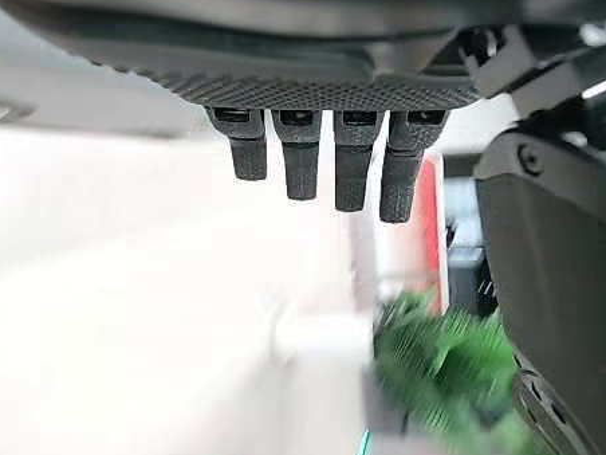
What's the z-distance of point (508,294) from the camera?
It's roughly 7.7 cm from the lens.

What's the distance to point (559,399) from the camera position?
7.3 cm from the camera.

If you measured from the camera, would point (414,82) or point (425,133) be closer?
It looks like point (414,82) is nearer.

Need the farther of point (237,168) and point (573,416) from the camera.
I think point (237,168).

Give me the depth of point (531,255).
Point (531,255) sits about 6.6 cm away.

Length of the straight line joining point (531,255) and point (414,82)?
About 3.9 cm.

